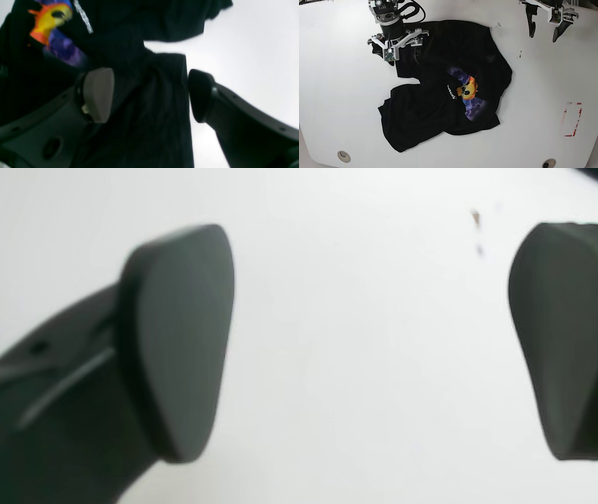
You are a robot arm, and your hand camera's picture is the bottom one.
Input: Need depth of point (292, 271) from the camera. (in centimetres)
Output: 25.6
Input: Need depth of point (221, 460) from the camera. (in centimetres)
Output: 23.3
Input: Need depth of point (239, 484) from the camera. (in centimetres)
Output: 22.6
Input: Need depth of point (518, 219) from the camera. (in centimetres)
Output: 22.4
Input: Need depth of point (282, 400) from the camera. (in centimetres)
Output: 23.3
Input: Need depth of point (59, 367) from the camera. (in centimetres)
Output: 7.8
